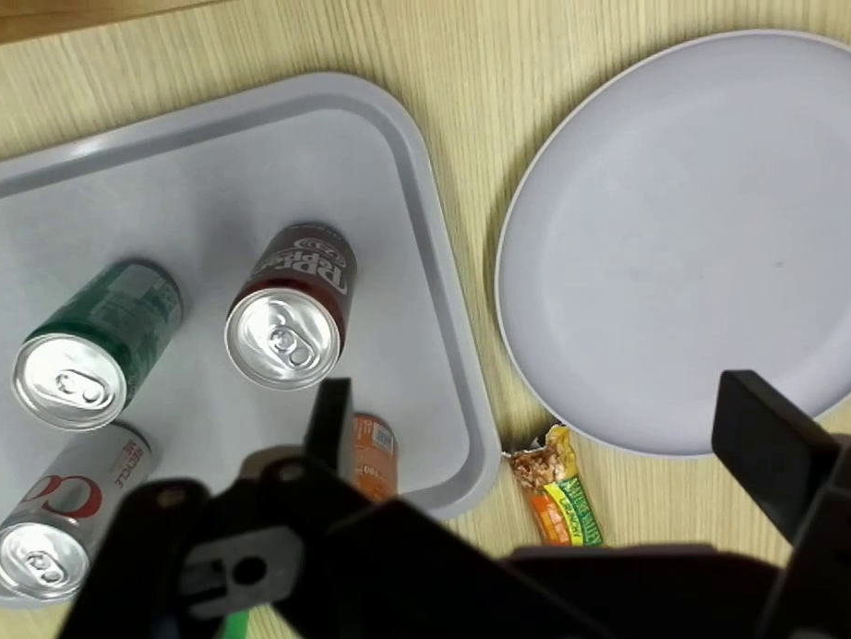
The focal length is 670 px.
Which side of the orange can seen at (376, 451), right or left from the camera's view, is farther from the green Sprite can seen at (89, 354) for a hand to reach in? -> right
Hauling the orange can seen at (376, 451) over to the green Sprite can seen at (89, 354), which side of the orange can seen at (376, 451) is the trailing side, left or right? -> right
